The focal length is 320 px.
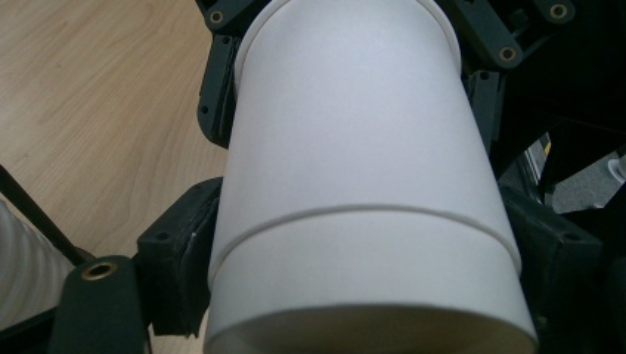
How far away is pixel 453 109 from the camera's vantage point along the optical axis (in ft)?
0.236

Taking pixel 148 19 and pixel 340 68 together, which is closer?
pixel 340 68

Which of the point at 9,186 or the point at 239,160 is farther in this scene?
the point at 9,186

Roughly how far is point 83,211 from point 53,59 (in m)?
0.187

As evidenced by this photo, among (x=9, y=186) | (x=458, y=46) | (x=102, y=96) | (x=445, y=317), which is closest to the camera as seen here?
(x=445, y=317)

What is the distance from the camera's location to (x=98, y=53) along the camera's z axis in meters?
0.334

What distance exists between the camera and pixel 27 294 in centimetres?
13.2

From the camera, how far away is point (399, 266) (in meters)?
0.048

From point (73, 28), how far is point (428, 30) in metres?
0.415

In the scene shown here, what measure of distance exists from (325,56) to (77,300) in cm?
6.7

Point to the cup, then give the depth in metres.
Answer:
[355,183], 0.055 metres

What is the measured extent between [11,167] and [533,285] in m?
0.334

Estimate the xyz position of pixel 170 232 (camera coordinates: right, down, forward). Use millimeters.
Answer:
(-31, 12, 69)

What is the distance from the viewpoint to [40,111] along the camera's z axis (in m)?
0.281

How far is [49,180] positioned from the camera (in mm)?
246

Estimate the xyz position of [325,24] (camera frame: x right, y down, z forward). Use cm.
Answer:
(0.3, -3.7, 7.8)

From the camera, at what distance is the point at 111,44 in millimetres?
345

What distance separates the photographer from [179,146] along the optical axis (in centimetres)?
28.6
